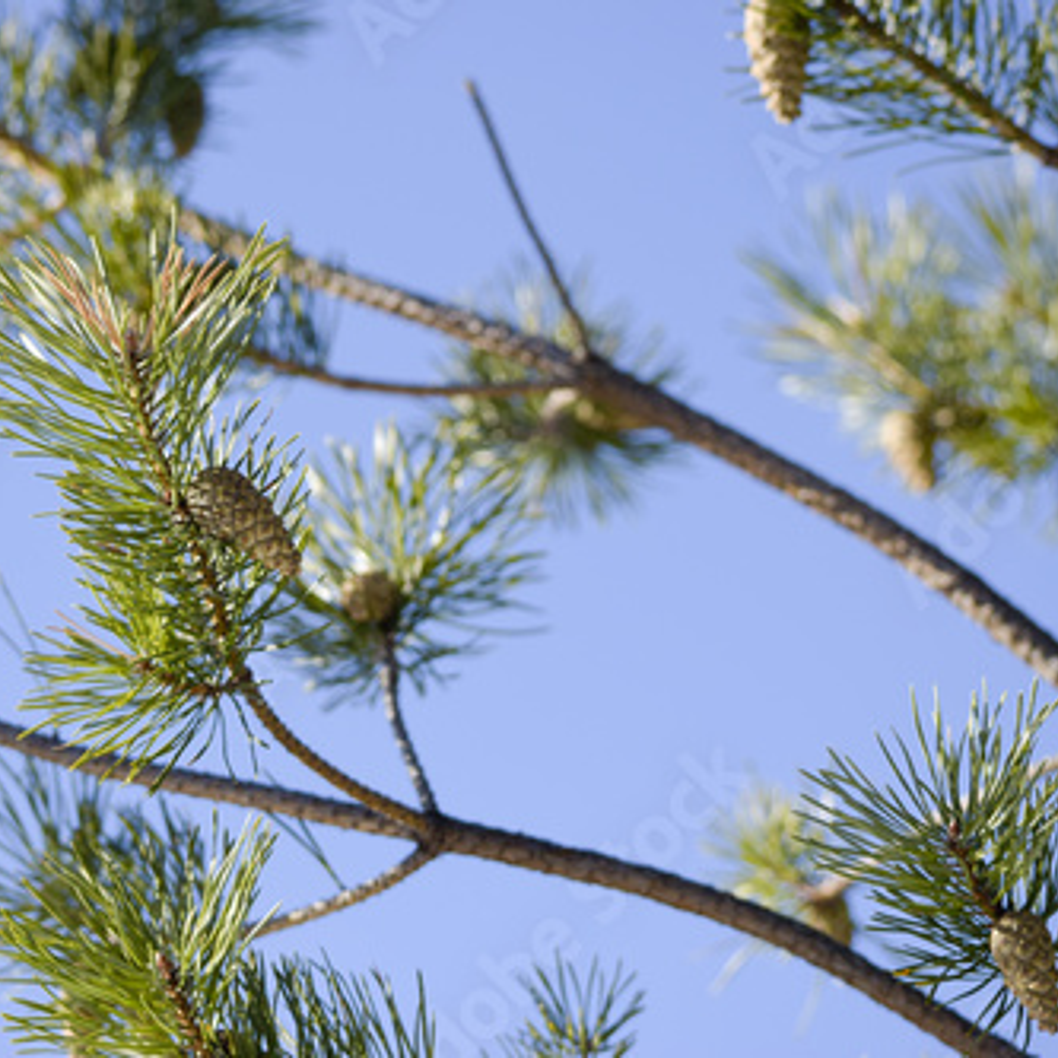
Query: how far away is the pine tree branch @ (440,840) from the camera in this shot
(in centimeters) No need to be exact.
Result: That's 73 cm.
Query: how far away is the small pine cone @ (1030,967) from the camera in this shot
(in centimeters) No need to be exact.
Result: That's 69 cm.
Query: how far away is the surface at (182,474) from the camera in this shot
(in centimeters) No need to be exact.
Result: That's 66 cm.
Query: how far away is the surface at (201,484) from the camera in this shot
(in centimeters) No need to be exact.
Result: That's 65 cm.
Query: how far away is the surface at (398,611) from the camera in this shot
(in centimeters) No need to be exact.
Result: That's 91 cm.
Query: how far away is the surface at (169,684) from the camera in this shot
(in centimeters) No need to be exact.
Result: That's 68 cm.
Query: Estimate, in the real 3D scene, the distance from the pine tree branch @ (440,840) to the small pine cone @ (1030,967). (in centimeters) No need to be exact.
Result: Just about 20 cm.
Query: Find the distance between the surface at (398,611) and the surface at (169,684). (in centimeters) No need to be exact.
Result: About 24 cm, straight-line.
